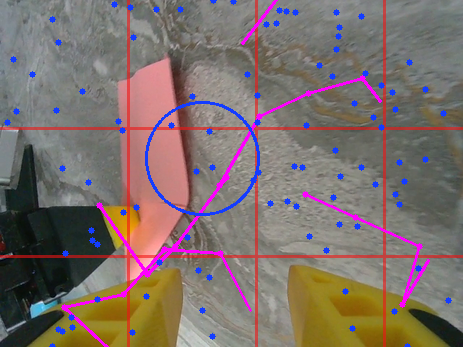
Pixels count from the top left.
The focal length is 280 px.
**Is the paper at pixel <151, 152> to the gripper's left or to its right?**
Going by the photo, left.

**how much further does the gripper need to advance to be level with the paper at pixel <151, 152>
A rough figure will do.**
About 140 mm.

